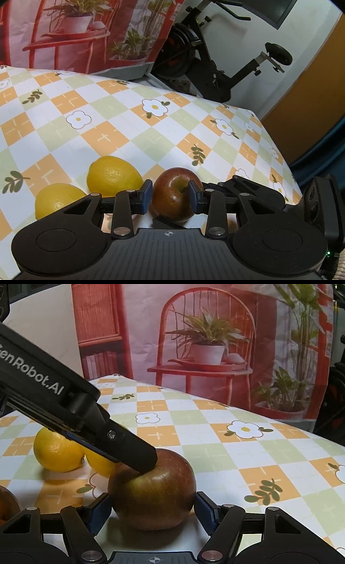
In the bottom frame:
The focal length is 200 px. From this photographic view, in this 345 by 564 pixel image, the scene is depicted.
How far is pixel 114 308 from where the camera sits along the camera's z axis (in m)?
0.68

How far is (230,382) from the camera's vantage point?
0.87 meters

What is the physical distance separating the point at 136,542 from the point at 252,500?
113 mm

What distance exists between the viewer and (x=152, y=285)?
655mm

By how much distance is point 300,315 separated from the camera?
0.73 metres

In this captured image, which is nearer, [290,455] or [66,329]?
[290,455]

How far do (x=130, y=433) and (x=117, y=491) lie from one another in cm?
3.7

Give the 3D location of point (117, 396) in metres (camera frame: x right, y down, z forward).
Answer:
(-0.117, -0.061, 0.427)

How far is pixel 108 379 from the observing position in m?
0.56

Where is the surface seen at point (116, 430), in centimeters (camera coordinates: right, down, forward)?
(-3.0, 0.3, 10.6)

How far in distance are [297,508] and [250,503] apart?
5.1 centimetres

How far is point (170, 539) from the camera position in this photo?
0.14 m

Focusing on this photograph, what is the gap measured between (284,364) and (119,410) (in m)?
0.84

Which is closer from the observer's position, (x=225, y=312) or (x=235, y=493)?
(x=235, y=493)

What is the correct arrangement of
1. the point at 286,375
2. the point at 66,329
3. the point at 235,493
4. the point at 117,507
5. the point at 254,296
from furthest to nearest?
the point at 66,329 → the point at 286,375 → the point at 254,296 → the point at 235,493 → the point at 117,507

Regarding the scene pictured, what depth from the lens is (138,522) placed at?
114mm

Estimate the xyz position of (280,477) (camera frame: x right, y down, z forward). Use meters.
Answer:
(0.122, 0.056, 0.201)

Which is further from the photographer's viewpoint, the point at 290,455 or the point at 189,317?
the point at 189,317

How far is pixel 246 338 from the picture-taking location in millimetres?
785

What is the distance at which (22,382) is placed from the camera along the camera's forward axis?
58 mm

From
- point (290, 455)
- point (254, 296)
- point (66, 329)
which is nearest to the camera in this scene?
point (290, 455)

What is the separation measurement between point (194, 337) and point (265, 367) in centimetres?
35.2

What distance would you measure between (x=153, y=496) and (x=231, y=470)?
0.423 ft
